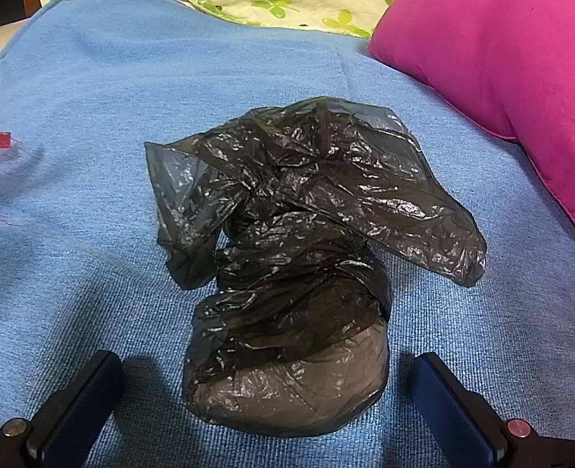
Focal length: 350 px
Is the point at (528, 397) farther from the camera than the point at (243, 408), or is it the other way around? The point at (528, 397) sits farther back.
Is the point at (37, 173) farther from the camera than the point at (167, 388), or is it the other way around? The point at (37, 173) sits farther back.
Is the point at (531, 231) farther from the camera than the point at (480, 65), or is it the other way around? The point at (480, 65) sits farther back.
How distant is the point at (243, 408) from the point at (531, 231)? Estimated: 182 mm.
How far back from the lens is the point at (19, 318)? 104 mm.
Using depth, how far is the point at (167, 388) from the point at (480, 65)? My estimate is 300 mm.
